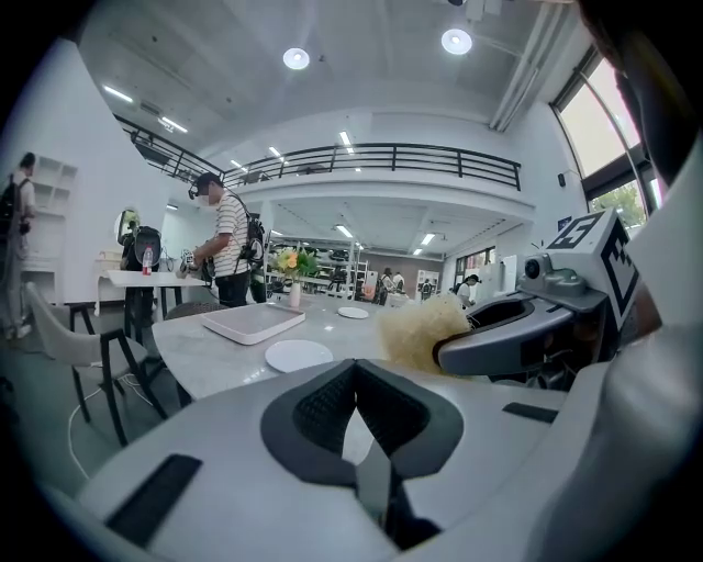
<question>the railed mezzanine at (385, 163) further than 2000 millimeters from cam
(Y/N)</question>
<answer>Y.</answer>
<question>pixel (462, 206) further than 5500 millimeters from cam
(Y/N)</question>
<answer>N.</answer>
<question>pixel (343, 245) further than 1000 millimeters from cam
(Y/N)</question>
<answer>Y.</answer>
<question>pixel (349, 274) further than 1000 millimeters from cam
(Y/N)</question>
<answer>Y.</answer>
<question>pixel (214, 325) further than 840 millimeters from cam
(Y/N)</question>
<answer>N.</answer>
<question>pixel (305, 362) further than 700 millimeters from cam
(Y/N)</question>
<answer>N.</answer>
